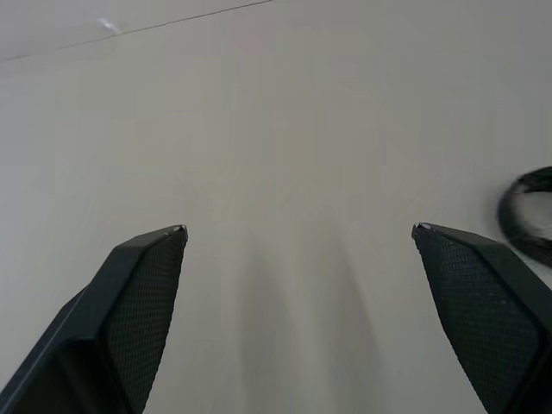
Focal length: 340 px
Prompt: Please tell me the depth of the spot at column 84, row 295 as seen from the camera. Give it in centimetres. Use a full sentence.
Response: Measured from the camera, the spot at column 84, row 295 is 6.1 centimetres away.

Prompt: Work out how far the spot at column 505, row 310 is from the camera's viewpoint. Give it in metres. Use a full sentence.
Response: In camera coordinates, the spot at column 505, row 310 has a depth of 0.062 metres.

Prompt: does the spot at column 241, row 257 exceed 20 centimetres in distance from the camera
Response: Nope.

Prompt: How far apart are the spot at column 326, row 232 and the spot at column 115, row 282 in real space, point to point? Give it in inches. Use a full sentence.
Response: The direct distance between the spot at column 326, row 232 and the spot at column 115, row 282 works out to 4.5 inches.

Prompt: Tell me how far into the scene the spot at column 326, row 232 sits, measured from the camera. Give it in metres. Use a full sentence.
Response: From the viewpoint of this photo, the spot at column 326, row 232 is 0.165 metres away.

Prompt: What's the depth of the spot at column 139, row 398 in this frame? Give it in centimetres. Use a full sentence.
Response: Along the camera's viewing axis, the spot at column 139, row 398 is 6.8 centimetres out.

